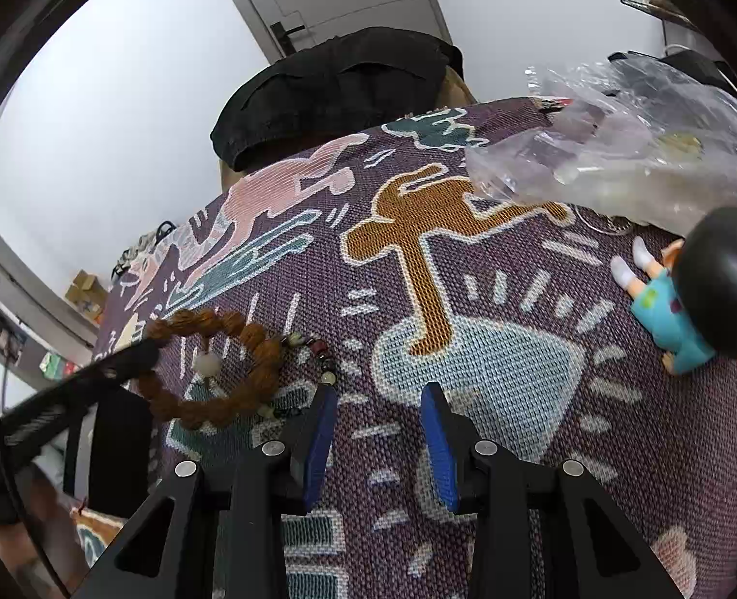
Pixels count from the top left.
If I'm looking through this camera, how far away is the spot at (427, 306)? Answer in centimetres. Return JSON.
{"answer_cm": 17.2}

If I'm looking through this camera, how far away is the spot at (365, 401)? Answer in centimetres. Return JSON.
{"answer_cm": 15.0}

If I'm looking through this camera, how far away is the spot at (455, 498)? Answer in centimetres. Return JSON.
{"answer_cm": 6.1}

